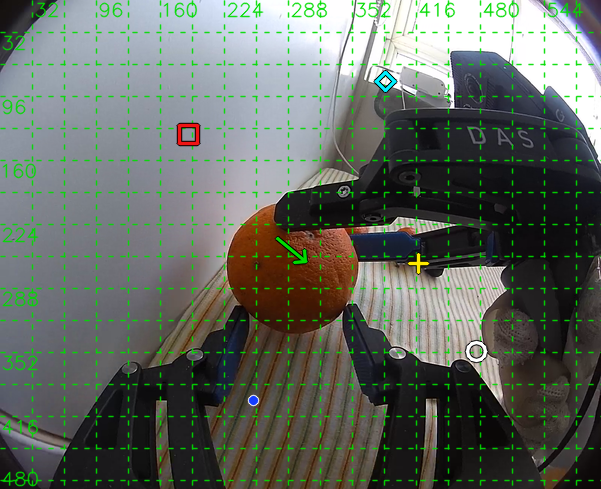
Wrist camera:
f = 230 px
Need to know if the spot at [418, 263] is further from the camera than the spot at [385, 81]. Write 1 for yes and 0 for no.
0

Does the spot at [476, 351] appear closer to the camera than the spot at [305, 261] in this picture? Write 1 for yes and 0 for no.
0

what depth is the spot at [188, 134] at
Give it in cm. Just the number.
8.6

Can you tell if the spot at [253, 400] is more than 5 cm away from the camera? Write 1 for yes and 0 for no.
1

